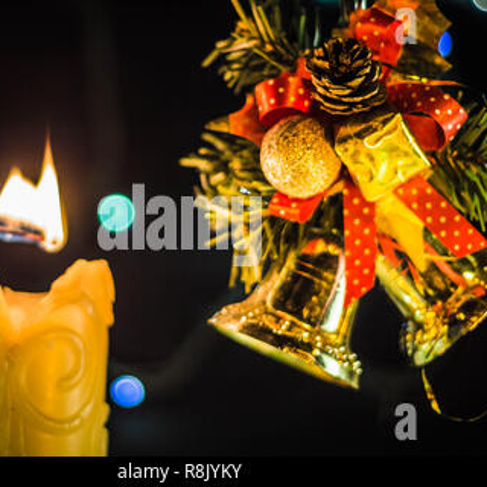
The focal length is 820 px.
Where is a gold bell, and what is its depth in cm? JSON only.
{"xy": [300, 314], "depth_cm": 32.3}
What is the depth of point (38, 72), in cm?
43.7
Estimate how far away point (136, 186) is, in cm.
43.1
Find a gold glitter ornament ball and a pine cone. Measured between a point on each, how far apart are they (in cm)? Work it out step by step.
Gold glitter ornament ball: pixel (299, 157), depth ≈ 29.8 cm
Pine cone: pixel (346, 76), depth ≈ 28.9 cm
Offset across the image ≈ 3.1 cm
Depth offset = 29.8 − 28.9 = 0.9 cm
Straight-line distance = √(offset across the image² + depth offset²) = √(3.1² + 0.9²) = 3.2 cm
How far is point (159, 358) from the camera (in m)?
0.43
